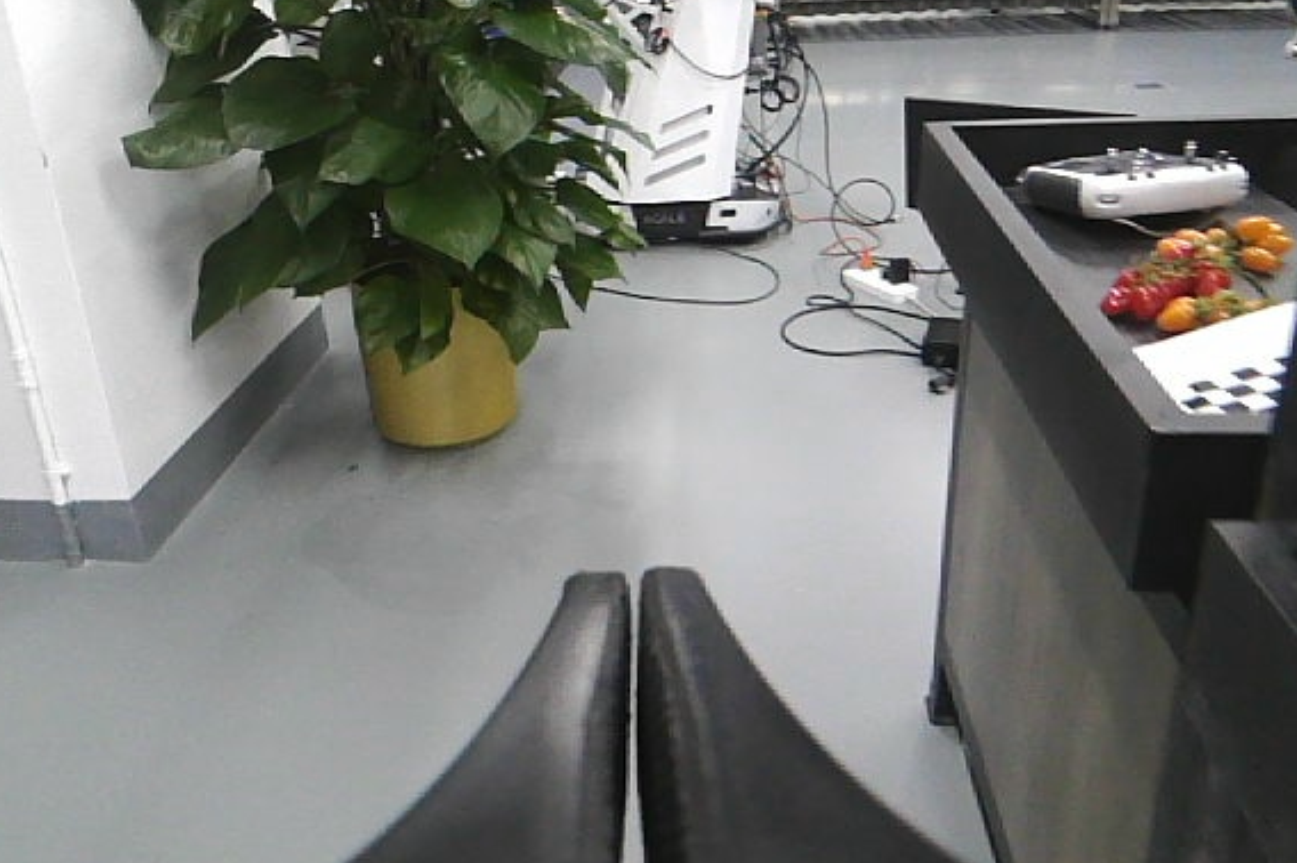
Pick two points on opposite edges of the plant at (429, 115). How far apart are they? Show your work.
Actual span: about 72.5 cm
Edges: (160, 115), (599, 115)
Apparent span = 599 - 160 = 439 px
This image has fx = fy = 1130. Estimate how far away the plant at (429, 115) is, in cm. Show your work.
Distance = focal length * actual span / apparent span = 1130 * 72.5 / 439 = 186.6 cm
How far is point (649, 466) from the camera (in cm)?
214.3
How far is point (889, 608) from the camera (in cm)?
171.7
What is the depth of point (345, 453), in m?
2.240
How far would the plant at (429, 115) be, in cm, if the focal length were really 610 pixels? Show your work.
Distance = focal length * actual span / apparent span = 610 * 72.5 / 439 = 100.7 cm
